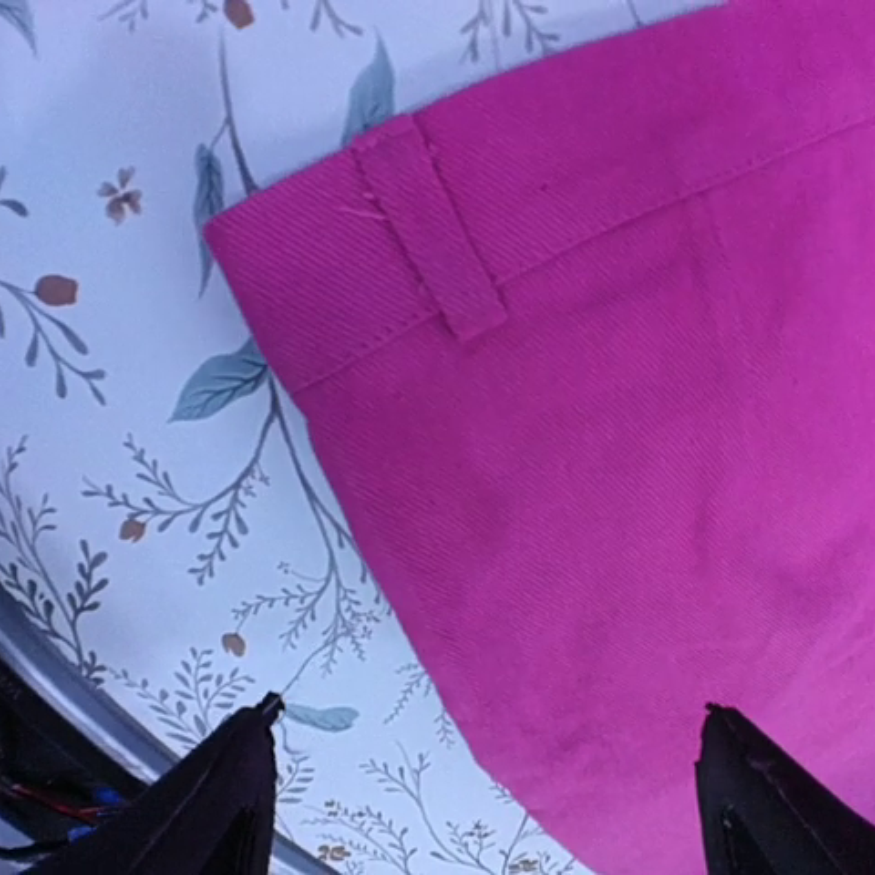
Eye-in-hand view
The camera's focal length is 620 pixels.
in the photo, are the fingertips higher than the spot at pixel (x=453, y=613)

no

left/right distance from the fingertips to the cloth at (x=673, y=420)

right 0.047 meters

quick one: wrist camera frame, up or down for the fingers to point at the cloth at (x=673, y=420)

up

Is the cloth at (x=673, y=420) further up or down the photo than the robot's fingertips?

up

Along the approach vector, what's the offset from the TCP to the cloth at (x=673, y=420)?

0.076 meters

